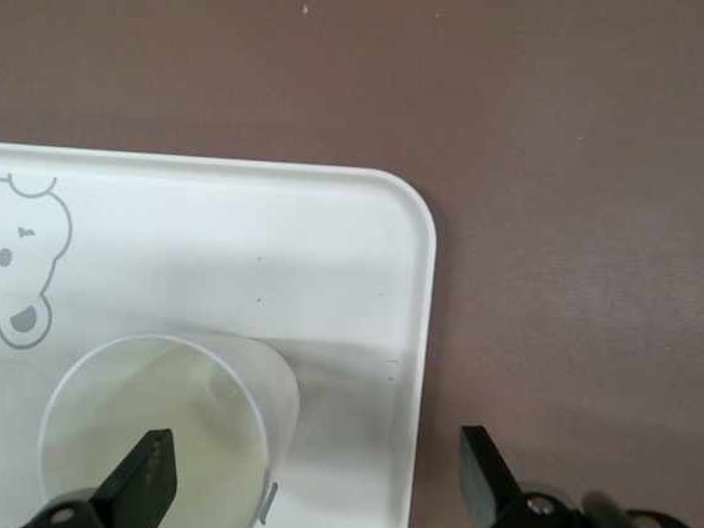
(1) Which is nearer to the camera, would you say: the point at x=0, y=85 or the point at x=497, y=401?
Solution: point at x=497, y=401
(2) Is the point at x=632, y=107 less than 30 centimeters away from where the picture was taken? (Y/N)
Solution: Y
(3) What's the range from the camera to the point at x=401, y=421 (cm)? Number only.
Solution: 21.9
(4) Does the point at x=518, y=380 fall at a range of less than 10 centimeters from the camera? (Y/N)
Solution: N
(5) Work out how far the point at x=367, y=351 is from the camera's viewpoint. Measure in cm. Number only.
Solution: 22.3
